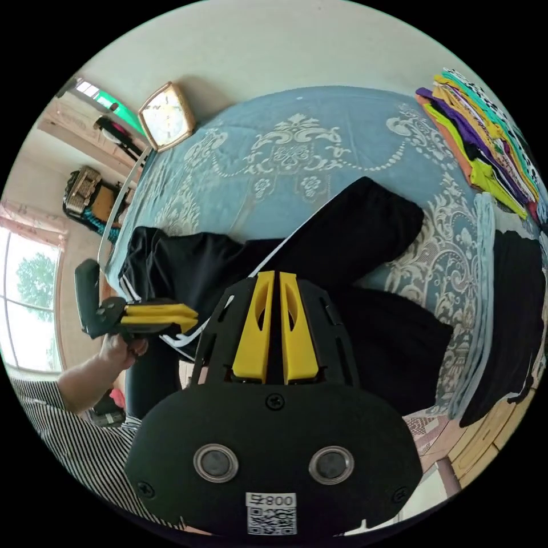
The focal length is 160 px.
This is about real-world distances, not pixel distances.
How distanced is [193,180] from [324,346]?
531 millimetres

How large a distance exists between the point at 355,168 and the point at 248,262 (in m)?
0.258

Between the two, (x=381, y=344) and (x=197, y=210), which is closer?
(x=381, y=344)

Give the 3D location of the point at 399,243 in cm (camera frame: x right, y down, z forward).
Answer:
(16.9, -4.9, 17.9)

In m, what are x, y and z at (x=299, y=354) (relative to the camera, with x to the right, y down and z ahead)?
(0.011, 0.034, 0.066)

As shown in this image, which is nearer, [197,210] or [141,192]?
[197,210]

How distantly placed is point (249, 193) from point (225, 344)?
12.22 inches

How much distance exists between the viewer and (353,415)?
0.039 metres

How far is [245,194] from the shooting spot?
11.97 inches

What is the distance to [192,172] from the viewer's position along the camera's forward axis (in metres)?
0.404

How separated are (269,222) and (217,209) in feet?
0.462

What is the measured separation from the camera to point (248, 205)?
29.5 centimetres

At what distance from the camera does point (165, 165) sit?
511 millimetres

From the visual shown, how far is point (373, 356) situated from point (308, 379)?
16.9 centimetres

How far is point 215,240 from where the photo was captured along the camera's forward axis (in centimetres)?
27.2

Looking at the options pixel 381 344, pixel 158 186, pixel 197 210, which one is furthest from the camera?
pixel 158 186

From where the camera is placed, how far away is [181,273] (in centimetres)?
29.7

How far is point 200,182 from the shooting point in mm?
374

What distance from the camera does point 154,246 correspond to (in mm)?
324

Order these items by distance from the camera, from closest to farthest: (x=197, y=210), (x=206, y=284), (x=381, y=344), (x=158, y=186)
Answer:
(x=381, y=344) → (x=206, y=284) → (x=197, y=210) → (x=158, y=186)

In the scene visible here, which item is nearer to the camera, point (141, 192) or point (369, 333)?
point (369, 333)

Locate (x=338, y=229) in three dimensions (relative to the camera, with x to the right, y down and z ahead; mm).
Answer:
(85, -66, 201)

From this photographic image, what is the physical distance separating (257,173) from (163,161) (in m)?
0.649
